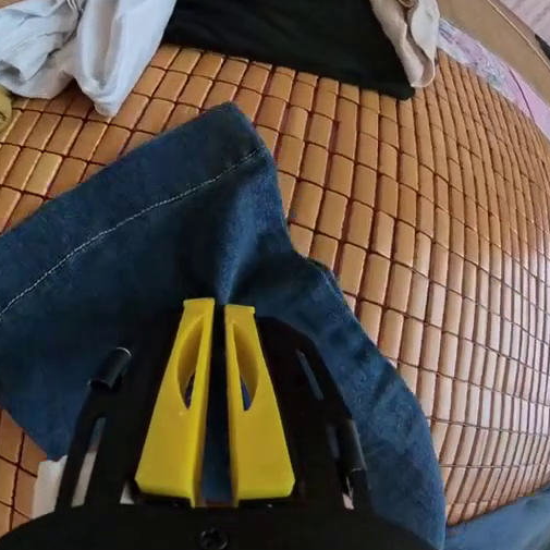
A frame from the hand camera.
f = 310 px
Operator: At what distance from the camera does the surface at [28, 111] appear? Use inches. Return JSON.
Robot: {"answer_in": 7.6}
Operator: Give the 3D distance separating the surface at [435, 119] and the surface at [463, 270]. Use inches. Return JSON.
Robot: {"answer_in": 7.3}
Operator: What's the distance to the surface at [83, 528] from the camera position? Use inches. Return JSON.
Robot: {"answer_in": 1.4}
